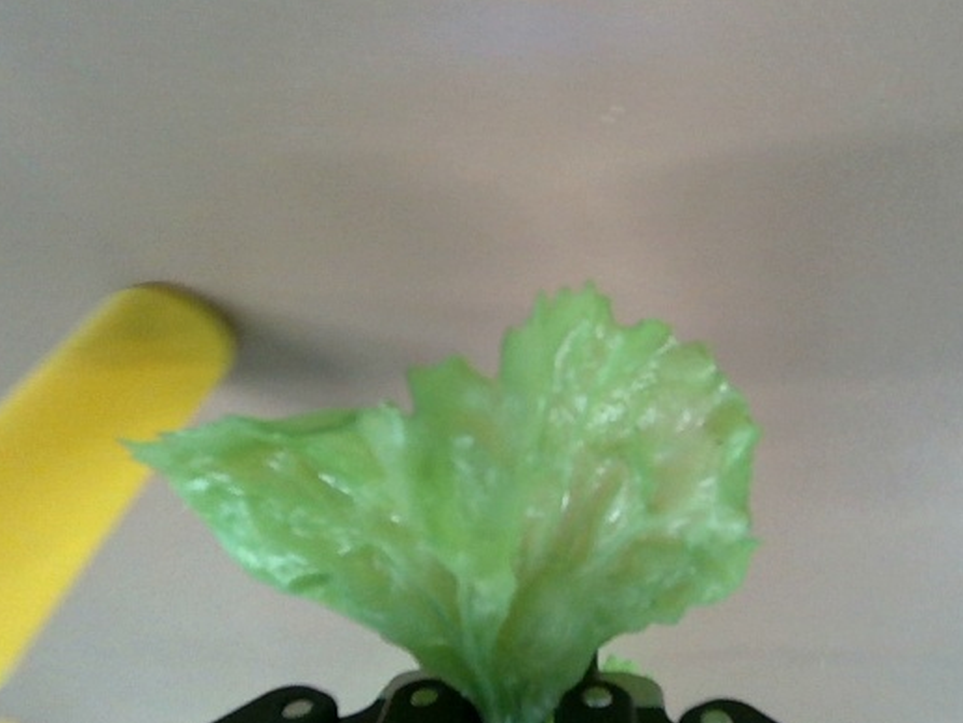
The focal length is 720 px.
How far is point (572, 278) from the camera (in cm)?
23.5
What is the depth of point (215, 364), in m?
0.266
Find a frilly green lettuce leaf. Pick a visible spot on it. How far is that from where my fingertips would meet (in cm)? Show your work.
Where the fingertips would meet: at (543, 643), depth ≈ 16.4 cm
Frilly green lettuce leaf: at (552, 507), depth ≈ 11.9 cm
Forward = object depth − fingertip depth = 11.9 − 16.4 = -4.5 cm
Right of the fingertips ≈ 0.4 cm
Down from the fingertips ≈ -3.9 cm
Distance = √(forward² + right² + down²) = √((-4.5)² + 0.4² + (-3.9)²) = 6.0 cm
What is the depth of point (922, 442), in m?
0.268
